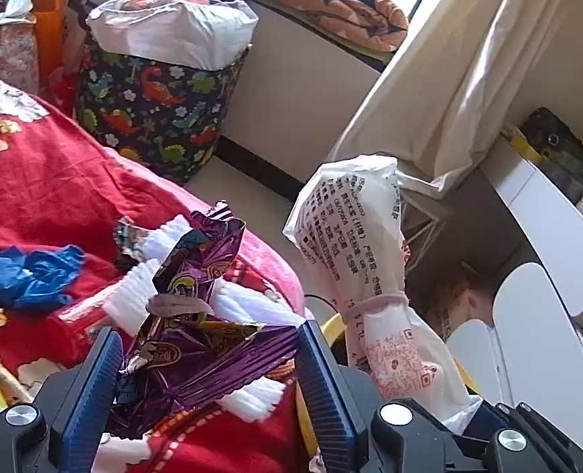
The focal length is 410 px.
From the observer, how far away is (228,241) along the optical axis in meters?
0.134

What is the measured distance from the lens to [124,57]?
1021 mm

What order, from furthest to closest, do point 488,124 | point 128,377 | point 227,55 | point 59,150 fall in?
point 488,124, point 227,55, point 59,150, point 128,377

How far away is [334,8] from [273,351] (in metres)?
1.474

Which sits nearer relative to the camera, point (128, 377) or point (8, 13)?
point (128, 377)

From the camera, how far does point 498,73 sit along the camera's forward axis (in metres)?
1.106

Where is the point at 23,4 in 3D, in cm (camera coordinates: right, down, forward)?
(-86.4, -81.4, 101.9)

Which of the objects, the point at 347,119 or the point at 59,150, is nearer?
the point at 59,150

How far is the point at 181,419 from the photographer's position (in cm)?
25.0

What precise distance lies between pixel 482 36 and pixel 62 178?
4.178 feet

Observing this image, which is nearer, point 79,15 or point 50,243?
point 50,243

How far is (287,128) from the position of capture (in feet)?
5.090

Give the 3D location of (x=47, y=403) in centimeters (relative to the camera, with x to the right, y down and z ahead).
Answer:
(-5.0, 3.6, 7.1)

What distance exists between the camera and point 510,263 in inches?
59.41

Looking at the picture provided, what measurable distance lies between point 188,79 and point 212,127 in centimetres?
24.2

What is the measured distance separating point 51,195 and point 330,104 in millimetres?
1293

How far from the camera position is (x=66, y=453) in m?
0.061

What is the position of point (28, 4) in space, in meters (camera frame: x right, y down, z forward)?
(-0.862, -0.829, 1.048)

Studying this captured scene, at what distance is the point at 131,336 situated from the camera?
9.98 inches

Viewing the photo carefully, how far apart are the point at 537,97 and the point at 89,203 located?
156.3cm

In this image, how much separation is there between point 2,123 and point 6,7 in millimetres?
1068

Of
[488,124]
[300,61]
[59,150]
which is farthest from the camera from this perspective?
[300,61]

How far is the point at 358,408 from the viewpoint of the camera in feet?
0.276
